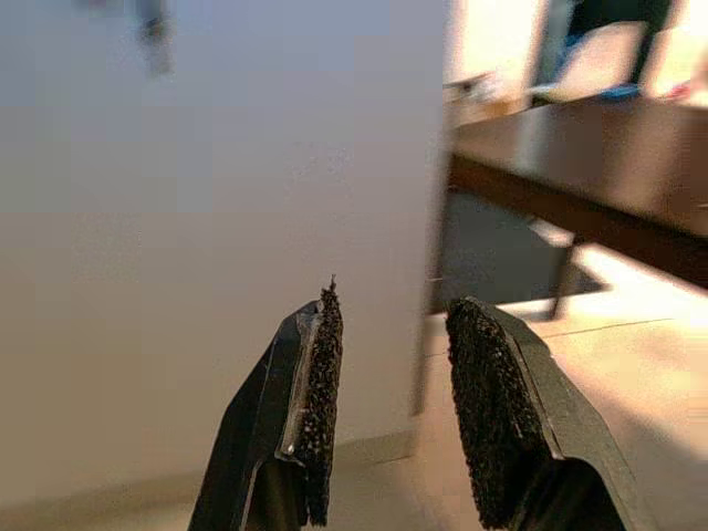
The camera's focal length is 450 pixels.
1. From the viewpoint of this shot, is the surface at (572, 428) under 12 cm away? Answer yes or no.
yes
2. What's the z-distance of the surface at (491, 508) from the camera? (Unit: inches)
Close to 3.1 in.
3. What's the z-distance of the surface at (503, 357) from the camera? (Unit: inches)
Maybe 3.2 in.
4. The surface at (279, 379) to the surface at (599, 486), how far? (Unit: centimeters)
approx 5.1 cm
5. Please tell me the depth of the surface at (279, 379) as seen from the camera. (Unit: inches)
3.0 in or so.
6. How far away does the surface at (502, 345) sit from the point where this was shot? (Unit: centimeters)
Around 8.3 cm.
